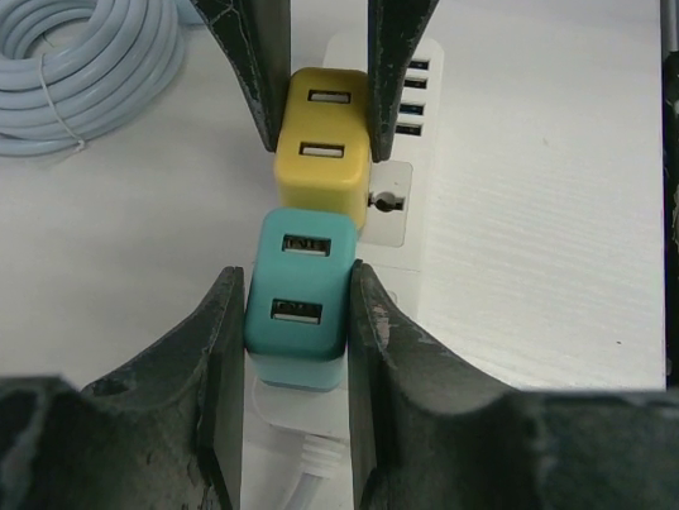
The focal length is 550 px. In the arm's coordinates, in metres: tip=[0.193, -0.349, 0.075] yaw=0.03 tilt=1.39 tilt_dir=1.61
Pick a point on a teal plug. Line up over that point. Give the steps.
Teal plug: at (307, 244)
Going straight down, the gripper lands at: (300, 276)
Error right in the picture ≈ 0.003 m
Error up in the picture ≈ 0.006 m
Picture right, in the arm's axes = (cos(yaw), sin(yaw)) = (cos(0.03), sin(0.03)) = (1.000, 0.030)
Picture up, in the arm's axes = (-sin(yaw), cos(yaw)) = (-0.030, 1.000)
Move = error right · picture right + error up · picture up = 0.003 · (1.000, 0.030) + 0.006 · (-0.030, 1.000) = (0.003, 0.006) m
New position = tip + move = (0.193, -0.349) + (0.003, 0.006) = (0.196, -0.343) m
Length of the move = √(0.003² + 0.006²) = 0.007 m
Lined up to begin with (within 0.02 m)? 0.007 < 0.02, so yes
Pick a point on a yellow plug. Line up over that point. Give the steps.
Yellow plug: at (323, 148)
Going straight down, the gripper lands at: (300, 276)
Error right in the picture ≈ 0.008 m
Error up in the picture ≈ 0.032 m
Picture right, in the arm's axes = (cos(yaw), sin(yaw)) = (cos(0.03), sin(0.03)) = (1.000, 0.030)
Picture up, in the arm's axes = (-sin(yaw), cos(yaw)) = (-0.030, 1.000)
Move = error right · picture right + error up · picture up = 0.008 · (1.000, 0.030) + 0.032 · (-0.030, 1.000) = (0.007, 0.032) m
New position = tip + move = (0.193, -0.349) + (0.007, 0.032) = (0.200, -0.317) m
Length of the move = √(0.007² + 0.032²) = 0.033 m
Lined up to begin with (within 0.02 m)? 0.033 ≥ 0.02, so no
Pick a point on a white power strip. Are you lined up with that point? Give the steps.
White power strip: at (304, 411)
Going straight down, the gripper lands at: (300, 276)
Error right in the picture ≈ -0.001 m
Error up in the picture ≈ -0.030 m
Picture right, in the arm's axes = (cos(yaw), sin(yaw)) = (cos(0.03), sin(0.03)) = (1.000, 0.030)
Picture up, in the arm's axes = (-sin(yaw), cos(yaw)) = (-0.030, 1.000)
Move = error right · picture right + error up · picture up = -0.001 · (1.000, 0.030) + (-0.030) · (-0.030, 1.000) = (0.000, -0.030) m
New position = tip + move = (0.193, -0.349) + (0.000, -0.030) = (0.193, -0.379) m
Length of the move = √(0.000² + (-0.030)²) = 0.030 m
Lined up (within 0.02 m)? 0.030 ≥ 0.02, so no
